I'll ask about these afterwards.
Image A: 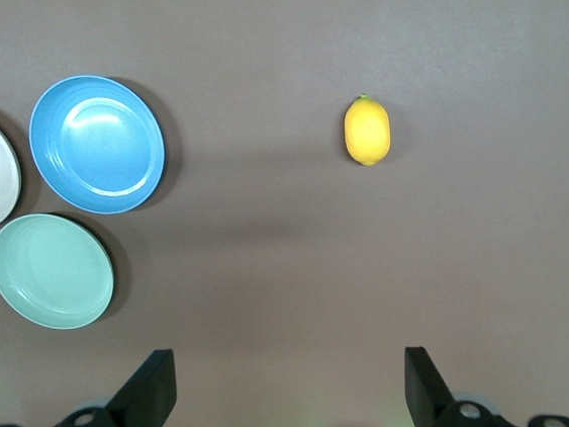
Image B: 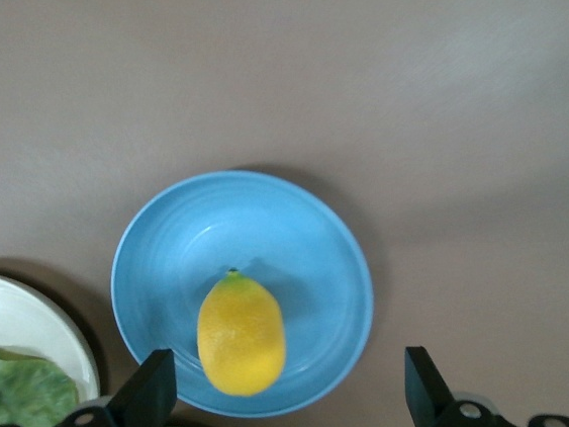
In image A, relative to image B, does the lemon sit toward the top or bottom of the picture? top
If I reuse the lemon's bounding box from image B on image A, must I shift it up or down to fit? up
